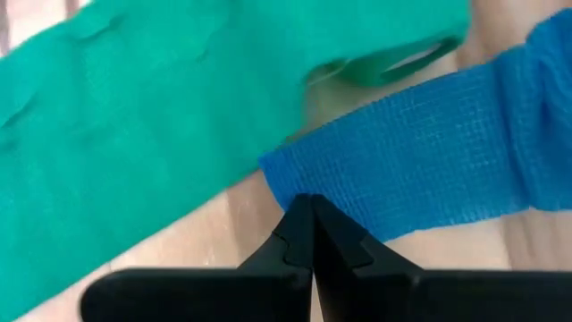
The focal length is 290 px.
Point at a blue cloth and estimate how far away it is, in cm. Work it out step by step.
Pixel: (448, 156)
Opposite edges: (415, 87), (478, 219)
Span in the image = √((478 - 415)² + (219 - 87)²) = 146 px
Actual span ≈ 5.1 cm
Depth = focal length × actual span / span in the image = 290 × 5.1 / 146 = 10.1 cm
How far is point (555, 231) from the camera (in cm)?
10.0
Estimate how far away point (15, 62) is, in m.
0.12
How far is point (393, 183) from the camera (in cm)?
10.1
